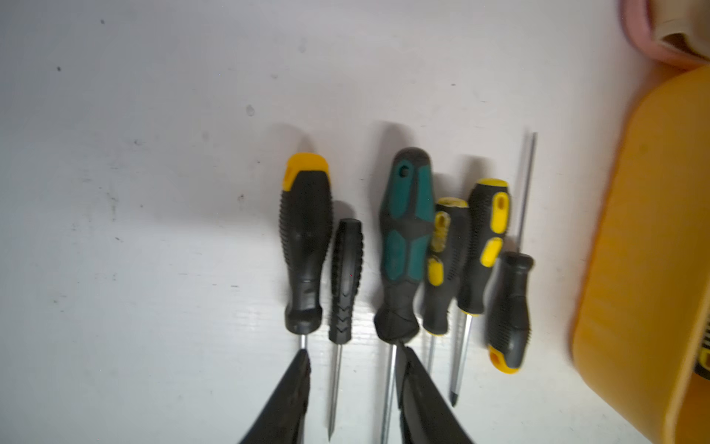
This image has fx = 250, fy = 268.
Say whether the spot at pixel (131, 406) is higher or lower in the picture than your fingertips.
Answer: Lower
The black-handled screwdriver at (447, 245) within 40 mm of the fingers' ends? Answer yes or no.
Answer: No
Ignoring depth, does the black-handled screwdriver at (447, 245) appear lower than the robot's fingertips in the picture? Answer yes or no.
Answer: No
